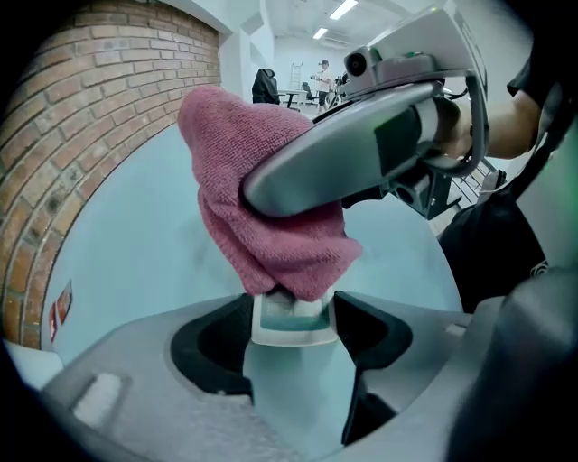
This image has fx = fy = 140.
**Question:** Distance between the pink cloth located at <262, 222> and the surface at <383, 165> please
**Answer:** Around 73 mm.

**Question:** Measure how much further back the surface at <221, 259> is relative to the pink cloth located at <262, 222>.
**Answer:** About 34 mm further away.

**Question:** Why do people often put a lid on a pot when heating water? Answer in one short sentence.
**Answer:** A lid keeps the heat in so the water boils faster.

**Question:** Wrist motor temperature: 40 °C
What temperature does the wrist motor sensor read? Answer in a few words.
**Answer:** 40 °C

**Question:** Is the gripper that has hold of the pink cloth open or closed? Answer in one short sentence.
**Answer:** It is closed on the cloth.

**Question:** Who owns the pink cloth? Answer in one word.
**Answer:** Unknown

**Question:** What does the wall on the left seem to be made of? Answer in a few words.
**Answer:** Reddish-brown bricks

